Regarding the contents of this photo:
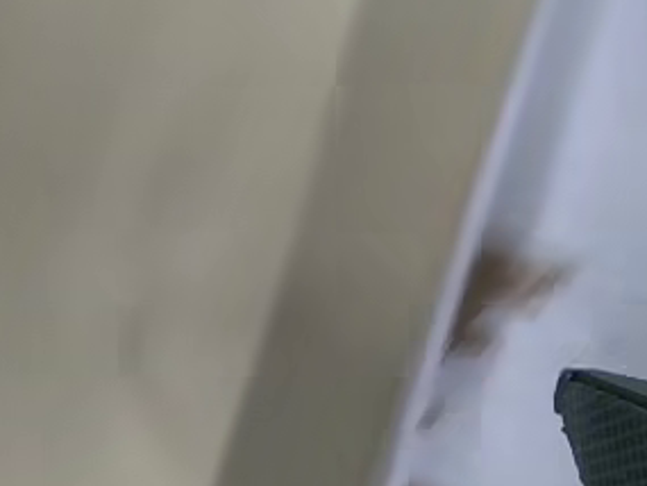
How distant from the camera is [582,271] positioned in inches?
5.72

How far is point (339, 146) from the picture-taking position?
0.488ft

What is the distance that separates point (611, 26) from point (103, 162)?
82mm

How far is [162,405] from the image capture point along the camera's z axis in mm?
144

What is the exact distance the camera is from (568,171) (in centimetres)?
14.7

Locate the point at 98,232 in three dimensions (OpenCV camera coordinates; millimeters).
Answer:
(-37, -2, 146)

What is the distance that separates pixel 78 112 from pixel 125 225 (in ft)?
0.067

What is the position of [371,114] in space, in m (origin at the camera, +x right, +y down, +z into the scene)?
(0.007, -0.020, 0.149)

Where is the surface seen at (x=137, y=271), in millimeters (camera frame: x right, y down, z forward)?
(-31, 5, 146)

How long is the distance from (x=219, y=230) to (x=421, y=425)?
0.045m

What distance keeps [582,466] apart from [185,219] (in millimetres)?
74

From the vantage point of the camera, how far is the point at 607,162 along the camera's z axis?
14.7 centimetres

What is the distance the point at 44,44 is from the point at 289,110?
0.042 metres

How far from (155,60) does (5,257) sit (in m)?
0.041

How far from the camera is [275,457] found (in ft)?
0.470

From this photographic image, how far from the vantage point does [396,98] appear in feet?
0.490

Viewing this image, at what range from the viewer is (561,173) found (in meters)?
0.147

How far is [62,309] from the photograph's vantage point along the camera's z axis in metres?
0.144
